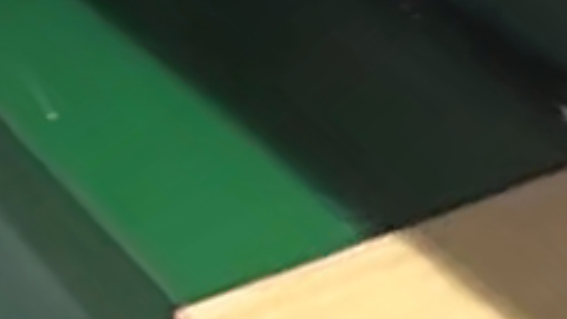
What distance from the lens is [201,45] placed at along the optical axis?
1.371m

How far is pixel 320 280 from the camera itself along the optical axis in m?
0.735

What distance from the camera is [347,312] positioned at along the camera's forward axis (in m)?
0.709

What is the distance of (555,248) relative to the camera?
29.44 inches

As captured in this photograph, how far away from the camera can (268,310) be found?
719 millimetres

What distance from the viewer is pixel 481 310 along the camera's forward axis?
2.303 feet

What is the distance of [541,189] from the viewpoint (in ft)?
2.622

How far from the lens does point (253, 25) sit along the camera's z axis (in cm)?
138.0

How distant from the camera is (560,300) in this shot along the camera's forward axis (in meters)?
0.714
